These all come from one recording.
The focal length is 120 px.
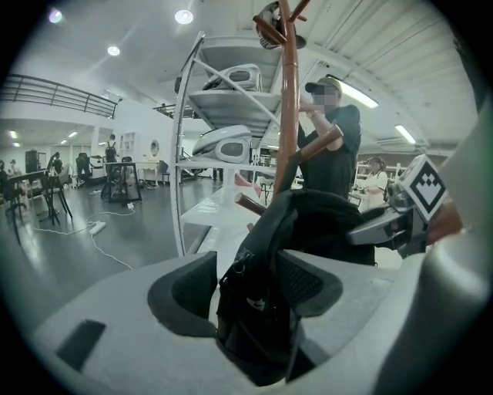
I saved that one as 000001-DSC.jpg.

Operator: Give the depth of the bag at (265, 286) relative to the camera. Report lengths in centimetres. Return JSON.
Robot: {"estimate_cm": 8.3}
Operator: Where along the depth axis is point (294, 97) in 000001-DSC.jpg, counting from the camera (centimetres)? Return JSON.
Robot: {"estimate_cm": 16.3}
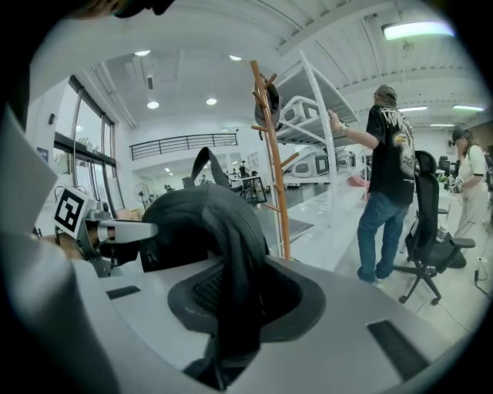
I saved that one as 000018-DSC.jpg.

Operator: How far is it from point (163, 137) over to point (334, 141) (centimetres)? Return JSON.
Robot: {"estimate_cm": 662.2}
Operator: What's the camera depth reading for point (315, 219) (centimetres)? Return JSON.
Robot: {"estimate_cm": 92.3}
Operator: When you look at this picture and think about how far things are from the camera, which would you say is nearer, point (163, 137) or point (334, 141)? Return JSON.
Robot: {"estimate": "point (334, 141)"}
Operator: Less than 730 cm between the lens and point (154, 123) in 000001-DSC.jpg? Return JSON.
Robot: {"estimate": true}
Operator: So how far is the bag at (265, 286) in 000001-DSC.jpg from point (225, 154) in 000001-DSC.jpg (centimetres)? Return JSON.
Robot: {"estimate_cm": 61.5}
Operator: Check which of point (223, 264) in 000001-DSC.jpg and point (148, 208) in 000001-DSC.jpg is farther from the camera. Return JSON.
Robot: {"estimate": "point (148, 208) in 000001-DSC.jpg"}
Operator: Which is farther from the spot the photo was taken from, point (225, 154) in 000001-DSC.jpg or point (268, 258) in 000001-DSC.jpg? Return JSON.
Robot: {"estimate": "point (225, 154) in 000001-DSC.jpg"}
